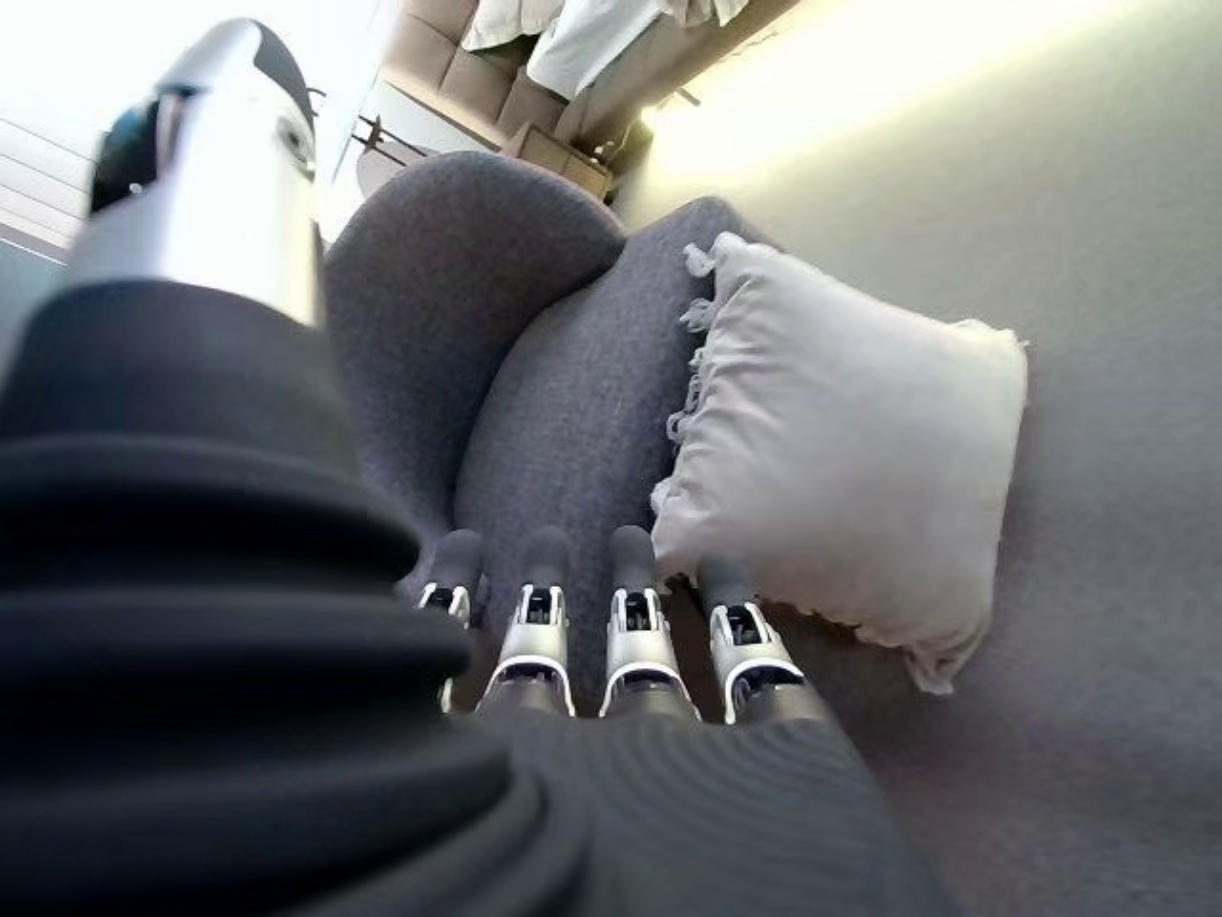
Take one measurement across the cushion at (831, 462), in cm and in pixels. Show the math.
Actual span ≈ 33.6 cm
Edge pixels: (692, 414), (998, 521)
Span in the image = √((998 − 692)² + (521 − 414)²) = 324 px
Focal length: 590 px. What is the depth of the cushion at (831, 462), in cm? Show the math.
Depth = focal length × actual span / span in the image = 590 × 33.6 / 324 = 61.2 cm
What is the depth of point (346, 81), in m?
2.237
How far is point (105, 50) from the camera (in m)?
1.861
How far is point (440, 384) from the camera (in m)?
1.212
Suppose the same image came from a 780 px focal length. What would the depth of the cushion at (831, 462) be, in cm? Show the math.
Depth = focal length × actual span / span in the image = 780 × 33.6 / 324 = 80.9 cm
